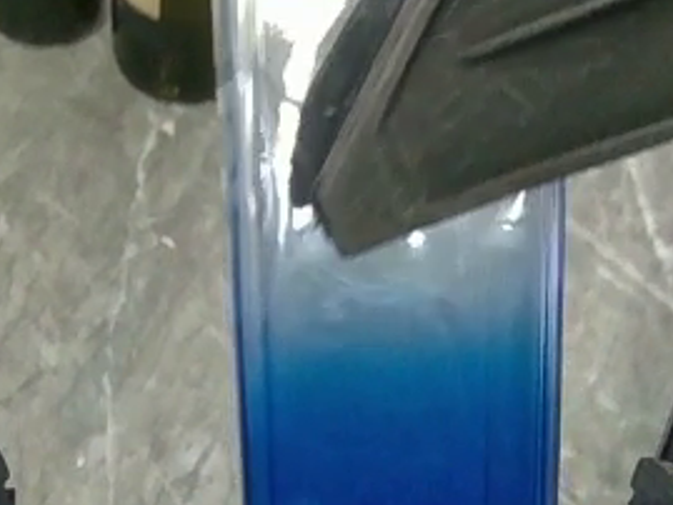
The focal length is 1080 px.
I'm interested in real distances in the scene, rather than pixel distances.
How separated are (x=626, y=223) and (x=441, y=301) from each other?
470 mm

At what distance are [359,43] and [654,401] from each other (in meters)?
0.44

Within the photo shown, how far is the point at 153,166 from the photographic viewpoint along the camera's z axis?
23.62 inches

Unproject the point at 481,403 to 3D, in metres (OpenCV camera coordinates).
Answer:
(0.027, 0.028, 0.196)

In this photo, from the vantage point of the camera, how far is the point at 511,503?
199 millimetres

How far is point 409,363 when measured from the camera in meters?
0.19

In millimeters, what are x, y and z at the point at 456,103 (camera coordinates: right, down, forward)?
(20, -24, 178)

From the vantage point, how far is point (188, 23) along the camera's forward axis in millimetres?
568

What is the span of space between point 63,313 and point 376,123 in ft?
1.30

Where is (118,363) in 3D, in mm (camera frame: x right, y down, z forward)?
(-107, 56, 534)

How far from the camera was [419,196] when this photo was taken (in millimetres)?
179

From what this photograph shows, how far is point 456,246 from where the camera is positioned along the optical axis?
0.629 feet

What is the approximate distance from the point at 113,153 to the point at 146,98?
0.04 m

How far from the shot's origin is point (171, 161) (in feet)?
1.98

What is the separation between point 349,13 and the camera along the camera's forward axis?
18.2 cm

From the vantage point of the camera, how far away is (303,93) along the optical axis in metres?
0.18
